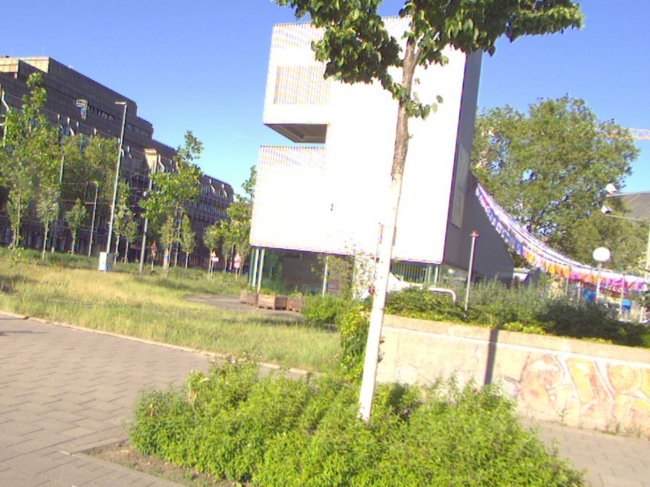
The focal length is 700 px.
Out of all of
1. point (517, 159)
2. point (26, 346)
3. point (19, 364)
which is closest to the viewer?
point (19, 364)

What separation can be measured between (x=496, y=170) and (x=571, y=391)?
73.4m

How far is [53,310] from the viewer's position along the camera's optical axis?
39.9 ft

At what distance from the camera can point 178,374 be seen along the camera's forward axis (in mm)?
8014

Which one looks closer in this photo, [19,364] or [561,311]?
[19,364]

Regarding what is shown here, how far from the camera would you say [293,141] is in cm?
4017

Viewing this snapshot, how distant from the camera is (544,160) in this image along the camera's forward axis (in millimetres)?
70951

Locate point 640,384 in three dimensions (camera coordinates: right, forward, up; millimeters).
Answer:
(3308, 8369, -1485)

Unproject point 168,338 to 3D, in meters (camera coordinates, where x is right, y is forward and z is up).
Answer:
(-2.41, 10.62, -1.42)

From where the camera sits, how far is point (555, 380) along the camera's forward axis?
8.59 m

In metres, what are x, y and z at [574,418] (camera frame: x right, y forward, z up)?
(2.70, 8.50, -1.89)

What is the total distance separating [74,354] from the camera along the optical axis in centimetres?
831

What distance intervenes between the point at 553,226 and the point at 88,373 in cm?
8229

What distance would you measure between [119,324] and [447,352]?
5.16 meters

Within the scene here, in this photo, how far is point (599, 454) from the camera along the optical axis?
23.5 feet

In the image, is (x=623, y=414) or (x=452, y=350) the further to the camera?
(x=452, y=350)

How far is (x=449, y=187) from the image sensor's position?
3316 centimetres

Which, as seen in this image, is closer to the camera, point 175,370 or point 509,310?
point 175,370

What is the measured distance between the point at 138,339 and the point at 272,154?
26.1 metres

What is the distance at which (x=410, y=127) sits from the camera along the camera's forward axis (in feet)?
18.2

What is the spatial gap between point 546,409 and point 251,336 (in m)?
5.70

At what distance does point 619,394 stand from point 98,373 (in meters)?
5.70

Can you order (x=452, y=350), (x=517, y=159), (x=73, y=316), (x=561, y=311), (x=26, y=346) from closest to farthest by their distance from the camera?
1. (x=26, y=346)
2. (x=452, y=350)
3. (x=73, y=316)
4. (x=561, y=311)
5. (x=517, y=159)
